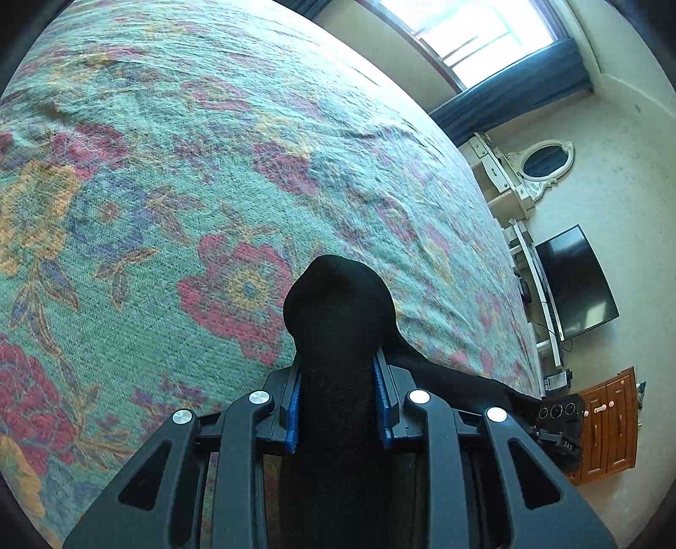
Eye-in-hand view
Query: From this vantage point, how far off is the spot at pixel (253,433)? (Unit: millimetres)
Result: The distance from the camera to the spot at pixel (253,433) is 61 millimetres.
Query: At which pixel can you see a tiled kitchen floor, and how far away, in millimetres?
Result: I can't tell, because I don't see any tiled kitchen floor.
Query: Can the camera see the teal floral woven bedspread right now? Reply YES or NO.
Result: YES.
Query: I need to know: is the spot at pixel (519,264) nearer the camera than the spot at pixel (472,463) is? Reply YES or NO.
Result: NO.
